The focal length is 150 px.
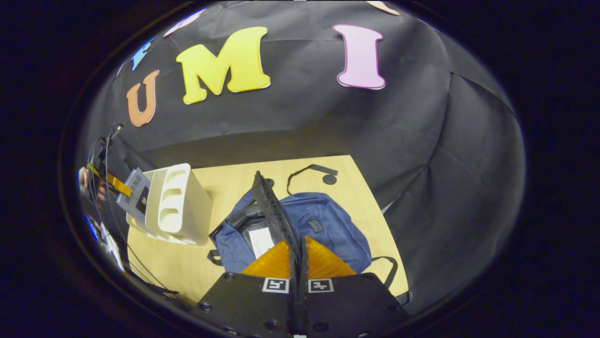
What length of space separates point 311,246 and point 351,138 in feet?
1.900

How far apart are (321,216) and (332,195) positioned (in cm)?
13.7

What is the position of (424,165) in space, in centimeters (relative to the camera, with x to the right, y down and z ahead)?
(64.4, -10.6, 57.9)

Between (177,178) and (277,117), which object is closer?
(177,178)

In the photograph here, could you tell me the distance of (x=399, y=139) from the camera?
52.6cm

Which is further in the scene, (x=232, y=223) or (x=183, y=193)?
(x=232, y=223)

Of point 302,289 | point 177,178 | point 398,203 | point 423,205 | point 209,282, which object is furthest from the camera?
point 398,203

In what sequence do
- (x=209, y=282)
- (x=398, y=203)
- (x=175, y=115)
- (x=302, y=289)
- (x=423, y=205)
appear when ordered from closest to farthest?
(x=302, y=289) < (x=209, y=282) < (x=175, y=115) < (x=423, y=205) < (x=398, y=203)

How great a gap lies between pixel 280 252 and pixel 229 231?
371 mm

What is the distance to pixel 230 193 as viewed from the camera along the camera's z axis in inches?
21.97

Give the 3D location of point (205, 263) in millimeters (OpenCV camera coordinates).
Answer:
(-285, 282, 352)

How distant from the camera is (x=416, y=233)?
668 mm

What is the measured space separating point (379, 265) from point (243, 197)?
51.5 cm

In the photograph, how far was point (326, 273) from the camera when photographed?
80mm

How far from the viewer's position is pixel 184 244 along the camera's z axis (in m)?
0.390

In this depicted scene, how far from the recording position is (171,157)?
0.586 meters

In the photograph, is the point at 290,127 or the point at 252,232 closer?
the point at 252,232

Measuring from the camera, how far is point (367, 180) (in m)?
0.747

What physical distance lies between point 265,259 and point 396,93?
2.078ft

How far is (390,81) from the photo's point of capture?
0.340 m

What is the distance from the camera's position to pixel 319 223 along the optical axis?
1.333 ft

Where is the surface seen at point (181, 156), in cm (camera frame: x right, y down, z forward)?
(-56.7, -15.3, 59.0)

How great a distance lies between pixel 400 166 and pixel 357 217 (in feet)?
1.354
